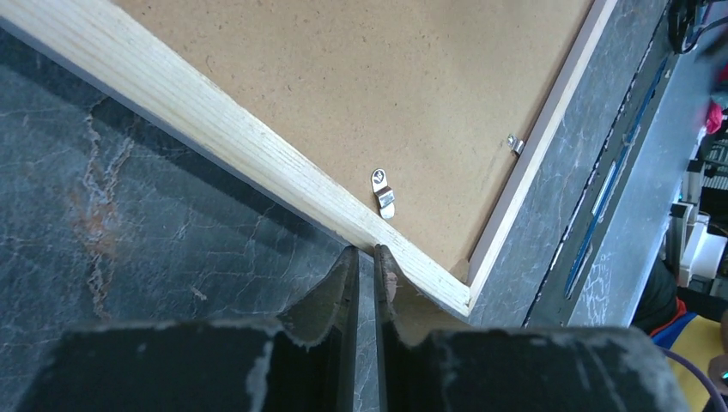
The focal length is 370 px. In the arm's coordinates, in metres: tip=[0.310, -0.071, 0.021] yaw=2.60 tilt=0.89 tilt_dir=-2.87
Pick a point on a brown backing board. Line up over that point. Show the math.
Brown backing board: pixel (395, 85)
Where the gripper would land: (339, 241)
Error right in the picture ≈ 0.021 m
Error up in the picture ≈ 0.065 m
Picture right, in the arm's axes = (cos(yaw), sin(yaw)) = (cos(2.60), sin(2.60)) = (-0.857, 0.516)
Picture up, in the arm's axes = (-sin(yaw), cos(yaw)) = (-0.516, -0.857)
Move = error right × picture right + error up × picture up = 0.021 × (-0.857, 0.516) + 0.065 × (-0.516, -0.857) = (-0.052, -0.045) m
Goal = tip + move = (0.310, -0.071) + (-0.052, -0.045) = (0.258, -0.116) m
Distance to move = √((-0.052)² + (-0.045)²) = 0.069 m
Lined up already (within 0.02 m)? 0.069 ≥ 0.02, so no
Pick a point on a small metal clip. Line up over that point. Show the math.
Small metal clip: pixel (383, 190)
Where the gripper would land: (339, 241)
Error right in the picture ≈ 0.014 m
Error up in the picture ≈ 0.023 m
Picture right, in the arm's axes = (cos(yaw), sin(yaw)) = (cos(2.60), sin(2.60)) = (-0.857, 0.516)
Picture up, in the arm's axes = (-sin(yaw), cos(yaw)) = (-0.516, -0.857)
Move = error right × picture right + error up × picture up = 0.014 × (-0.857, 0.516) + 0.023 × (-0.516, -0.857) = (-0.024, -0.012) m
Goal = tip + move = (0.310, -0.071) + (-0.024, -0.012) = (0.286, -0.083) m
Distance to move = √((-0.024)² + (-0.012)²) = 0.027 m
Lined up already (within 0.02 m)? 0.027 ≥ 0.02, so no
